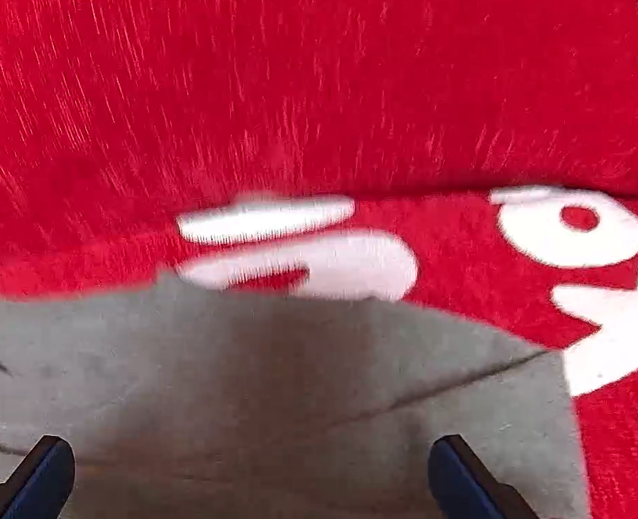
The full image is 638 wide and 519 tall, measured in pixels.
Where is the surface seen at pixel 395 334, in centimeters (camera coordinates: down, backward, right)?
(2.7, -15.6, 2.9)

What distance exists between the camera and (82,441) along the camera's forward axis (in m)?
0.128

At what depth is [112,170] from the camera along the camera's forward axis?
0.201 meters

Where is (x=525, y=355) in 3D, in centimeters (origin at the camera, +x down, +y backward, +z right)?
(3.3, -14.3, 7.9)

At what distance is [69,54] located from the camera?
0.158m

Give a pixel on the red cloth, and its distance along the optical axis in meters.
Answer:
[261,41], 0.171 meters

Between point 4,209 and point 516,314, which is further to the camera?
point 4,209

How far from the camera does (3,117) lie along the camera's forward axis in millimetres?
167

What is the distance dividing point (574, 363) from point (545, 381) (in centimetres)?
2.7

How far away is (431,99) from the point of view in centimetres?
19.6

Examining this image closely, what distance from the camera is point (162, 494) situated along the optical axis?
0.379 feet

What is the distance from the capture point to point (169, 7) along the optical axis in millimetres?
155

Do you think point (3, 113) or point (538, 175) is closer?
point (3, 113)

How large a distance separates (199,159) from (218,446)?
0.459ft

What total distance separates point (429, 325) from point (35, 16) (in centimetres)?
22.1

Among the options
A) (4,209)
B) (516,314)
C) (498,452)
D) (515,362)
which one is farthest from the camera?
(4,209)

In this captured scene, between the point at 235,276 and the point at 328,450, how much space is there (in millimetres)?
93

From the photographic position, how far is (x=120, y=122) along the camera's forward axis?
0.605ft
